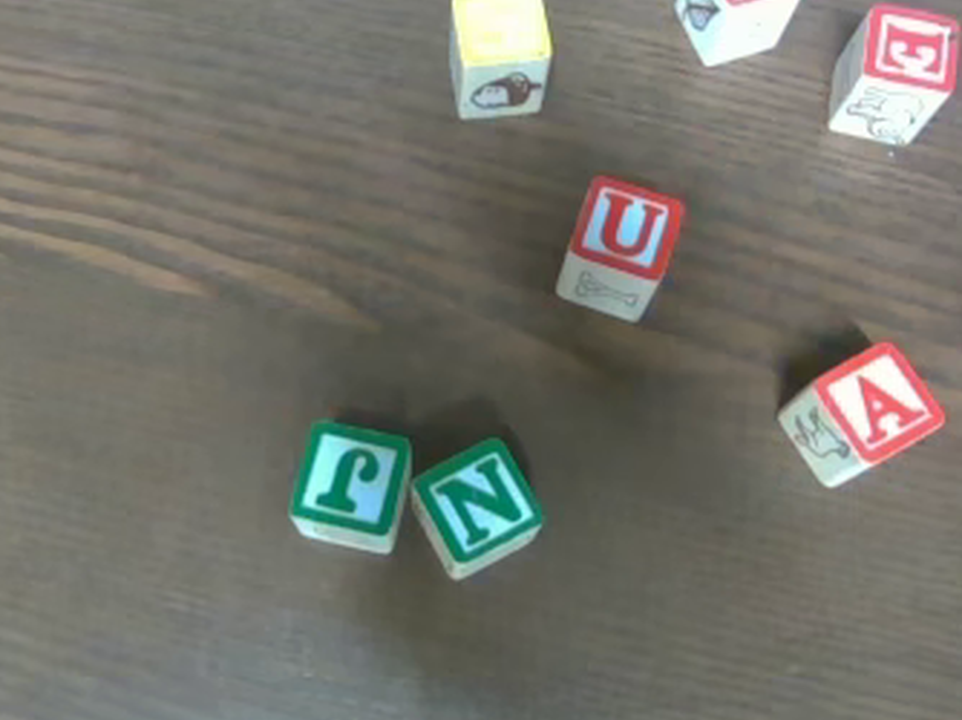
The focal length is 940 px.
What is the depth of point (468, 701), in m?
0.28
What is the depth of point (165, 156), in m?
0.33
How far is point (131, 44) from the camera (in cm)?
34.7
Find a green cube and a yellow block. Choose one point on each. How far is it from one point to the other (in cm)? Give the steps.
Green cube: pixel (470, 496), depth: about 26.8 cm
Yellow block: pixel (502, 30), depth: about 31.1 cm
Offset in the image plane: about 15.4 cm
Depth offset = 31.1 - 26.8 = 4.3 cm
Total distance = sqrt(offset in the image plane^2 + depth offset^2) = sqrt(15.4^2 + 4.3^2) = 16.0 cm
